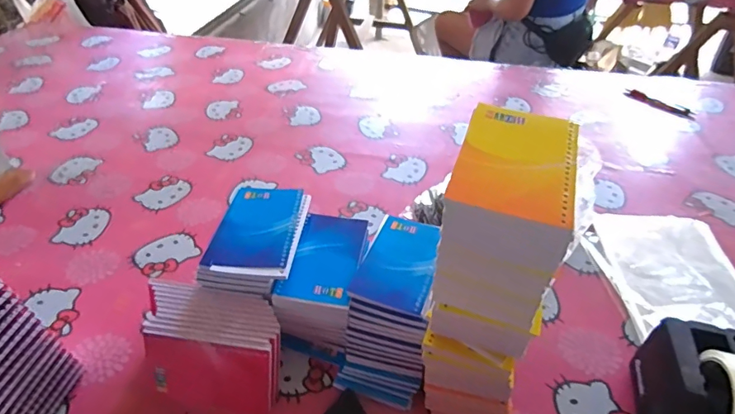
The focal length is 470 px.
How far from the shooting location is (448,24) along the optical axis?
1.719m

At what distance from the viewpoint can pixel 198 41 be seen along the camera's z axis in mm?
1217

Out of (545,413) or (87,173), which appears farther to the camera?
(87,173)

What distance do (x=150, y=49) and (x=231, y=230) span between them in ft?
2.752

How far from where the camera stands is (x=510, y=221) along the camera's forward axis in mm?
295

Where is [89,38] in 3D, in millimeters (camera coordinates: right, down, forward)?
(-713, -431, 1185)

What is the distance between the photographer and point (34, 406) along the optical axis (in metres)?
0.441

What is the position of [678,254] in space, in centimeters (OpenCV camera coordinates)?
(43.2, 6.7, 65.4)

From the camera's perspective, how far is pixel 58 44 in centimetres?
117.8

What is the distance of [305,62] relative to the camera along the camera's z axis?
113.0cm

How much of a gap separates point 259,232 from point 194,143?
41.3 centimetres

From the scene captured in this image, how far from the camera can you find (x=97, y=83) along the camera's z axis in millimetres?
1017

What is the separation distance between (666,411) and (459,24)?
59.33 inches

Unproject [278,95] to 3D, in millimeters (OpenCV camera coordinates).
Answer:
(-190, -237, 992)

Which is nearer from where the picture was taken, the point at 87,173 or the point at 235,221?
the point at 235,221

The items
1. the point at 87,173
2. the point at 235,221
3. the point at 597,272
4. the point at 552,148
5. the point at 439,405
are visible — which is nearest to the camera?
the point at 552,148

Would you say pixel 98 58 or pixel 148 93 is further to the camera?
pixel 98 58

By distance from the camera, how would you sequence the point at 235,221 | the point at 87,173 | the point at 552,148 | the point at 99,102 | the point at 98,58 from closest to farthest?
the point at 552,148 < the point at 235,221 < the point at 87,173 < the point at 99,102 < the point at 98,58

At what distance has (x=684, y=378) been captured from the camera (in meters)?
0.415

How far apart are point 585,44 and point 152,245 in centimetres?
151.1

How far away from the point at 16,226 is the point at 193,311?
1.303ft

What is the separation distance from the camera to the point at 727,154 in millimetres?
850

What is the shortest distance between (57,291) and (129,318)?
0.396ft
